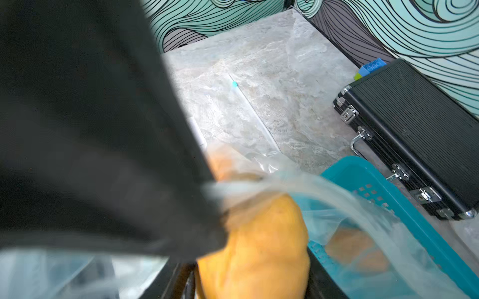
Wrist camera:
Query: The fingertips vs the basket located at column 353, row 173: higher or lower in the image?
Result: In the image, the fingertips appear lower than the basket located at column 353, row 173.
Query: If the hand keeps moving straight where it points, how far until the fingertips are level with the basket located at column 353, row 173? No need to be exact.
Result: 17 centimeters.
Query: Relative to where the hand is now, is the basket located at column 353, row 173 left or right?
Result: For the basket located at column 353, row 173, it's right.
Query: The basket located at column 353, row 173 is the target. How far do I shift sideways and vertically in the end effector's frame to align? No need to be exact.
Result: You'd move 18 centimeters to the right and 7 centimeters down.
